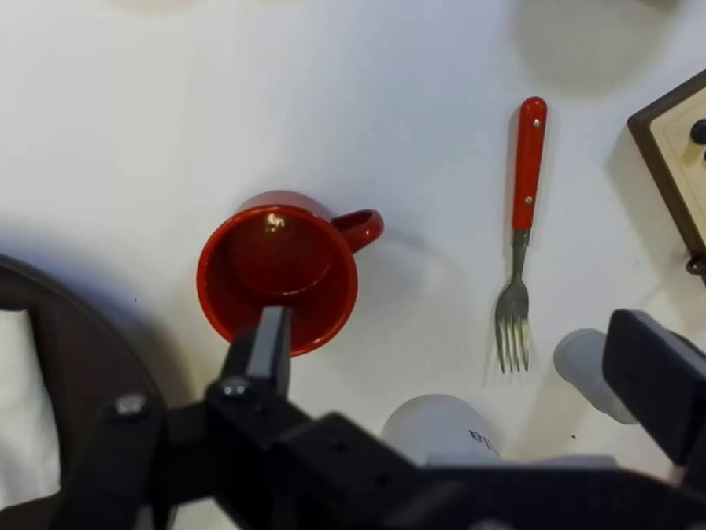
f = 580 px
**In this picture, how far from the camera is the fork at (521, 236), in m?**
0.402

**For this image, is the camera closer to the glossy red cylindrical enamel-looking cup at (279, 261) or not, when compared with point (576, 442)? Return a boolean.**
True

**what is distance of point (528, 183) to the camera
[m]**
0.389

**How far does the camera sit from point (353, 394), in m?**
0.444

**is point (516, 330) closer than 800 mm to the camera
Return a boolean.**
True

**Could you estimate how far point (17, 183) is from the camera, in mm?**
378

